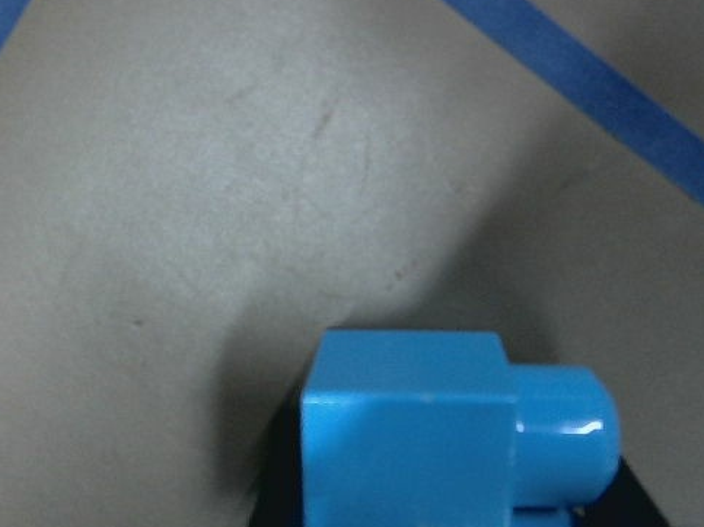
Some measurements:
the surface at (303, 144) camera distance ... 5 in
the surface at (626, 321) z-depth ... 6 in
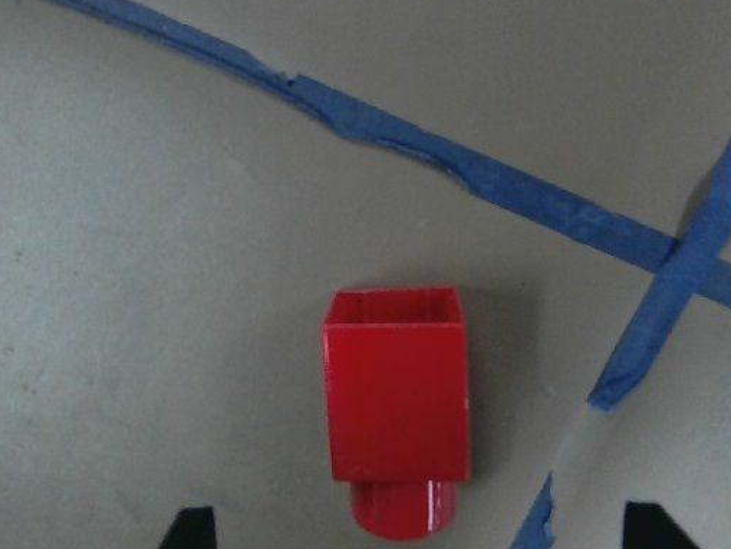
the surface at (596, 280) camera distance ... 7 in
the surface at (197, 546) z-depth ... 5 in
